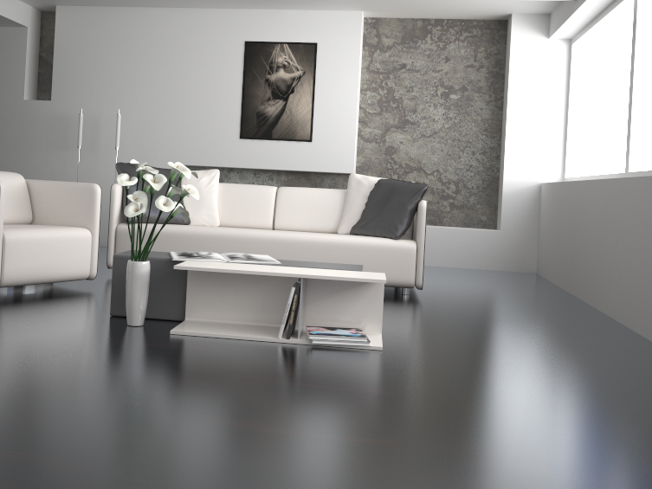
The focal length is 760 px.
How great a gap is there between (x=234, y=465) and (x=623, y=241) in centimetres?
344

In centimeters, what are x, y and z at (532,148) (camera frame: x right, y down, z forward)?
(199, -93, 744)

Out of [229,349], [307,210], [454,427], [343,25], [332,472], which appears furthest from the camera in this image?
[343,25]

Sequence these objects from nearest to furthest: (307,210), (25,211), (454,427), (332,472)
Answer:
(332,472)
(454,427)
(25,211)
(307,210)

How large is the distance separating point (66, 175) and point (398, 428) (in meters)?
6.44

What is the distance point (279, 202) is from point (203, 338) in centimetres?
256

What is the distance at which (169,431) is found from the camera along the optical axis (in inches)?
85.5

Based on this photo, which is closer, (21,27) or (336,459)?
(336,459)

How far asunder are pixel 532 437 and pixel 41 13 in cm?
754

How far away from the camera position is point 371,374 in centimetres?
301

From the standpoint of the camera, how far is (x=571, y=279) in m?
6.01

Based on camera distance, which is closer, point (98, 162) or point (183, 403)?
point (183, 403)

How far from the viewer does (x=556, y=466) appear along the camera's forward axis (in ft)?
6.96

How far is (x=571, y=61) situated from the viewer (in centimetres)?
731

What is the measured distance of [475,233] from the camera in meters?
7.55

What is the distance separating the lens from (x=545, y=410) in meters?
2.66

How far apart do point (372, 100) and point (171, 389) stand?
18.6 feet

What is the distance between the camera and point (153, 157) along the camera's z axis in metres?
7.81

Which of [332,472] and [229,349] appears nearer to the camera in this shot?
[332,472]

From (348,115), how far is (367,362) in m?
4.73

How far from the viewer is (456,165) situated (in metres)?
7.80

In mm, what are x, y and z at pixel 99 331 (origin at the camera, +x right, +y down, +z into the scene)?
(-1038, 395, 3472)

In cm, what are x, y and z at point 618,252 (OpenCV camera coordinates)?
(178, 4, 479)
